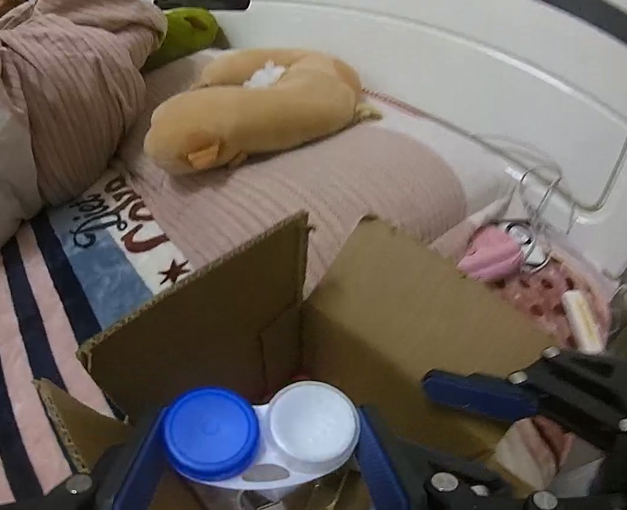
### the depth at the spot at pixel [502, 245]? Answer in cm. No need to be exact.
40

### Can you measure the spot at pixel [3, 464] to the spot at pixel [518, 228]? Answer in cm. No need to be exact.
66

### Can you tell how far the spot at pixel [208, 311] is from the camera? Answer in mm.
168

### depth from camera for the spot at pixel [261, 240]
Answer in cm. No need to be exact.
17

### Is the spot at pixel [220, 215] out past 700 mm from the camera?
no

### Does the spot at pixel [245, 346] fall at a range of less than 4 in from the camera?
no

